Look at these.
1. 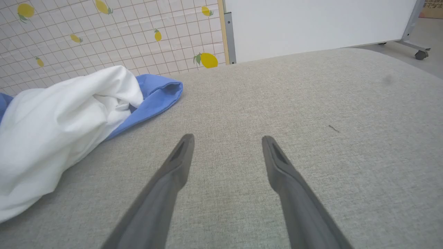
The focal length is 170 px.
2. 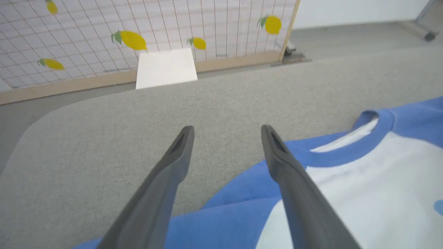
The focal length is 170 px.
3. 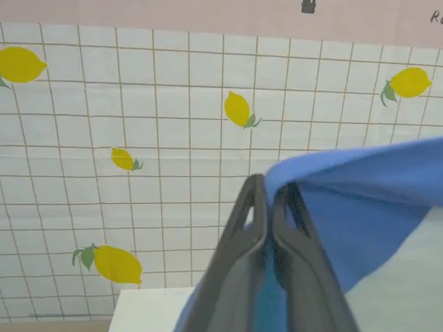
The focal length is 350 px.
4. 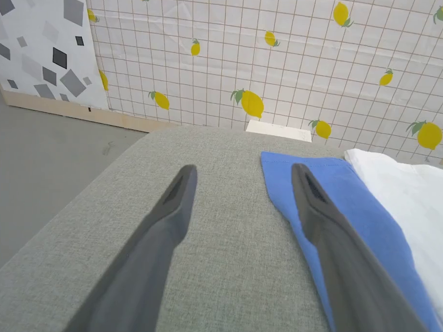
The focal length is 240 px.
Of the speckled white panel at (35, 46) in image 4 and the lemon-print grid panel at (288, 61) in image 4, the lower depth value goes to the lemon-print grid panel.
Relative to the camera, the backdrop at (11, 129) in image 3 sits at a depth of 54.9 cm.
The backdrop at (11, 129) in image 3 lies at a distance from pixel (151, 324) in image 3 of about 38.7 cm.
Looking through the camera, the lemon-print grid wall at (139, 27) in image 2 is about 63.6 cm away.
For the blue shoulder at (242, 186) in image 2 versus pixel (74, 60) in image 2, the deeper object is pixel (74, 60) in image 2.
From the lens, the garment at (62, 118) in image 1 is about 16.2 cm away.
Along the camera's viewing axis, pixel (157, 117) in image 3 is 55.3 cm out.
